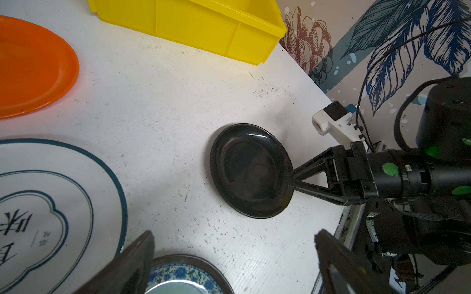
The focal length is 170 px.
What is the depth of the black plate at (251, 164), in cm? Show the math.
Real size ≈ 15.1 cm
Opposite edges: (221, 132), (283, 209)
Size in the image = √((283 − 221)² + (209 − 132)²) = 99 px
Distance = focal length × real size ÷ size in the image = 170 × 15.1 ÷ 99 = 25.9 cm
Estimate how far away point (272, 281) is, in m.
0.218
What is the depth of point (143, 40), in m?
0.312
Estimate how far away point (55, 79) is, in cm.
21.3
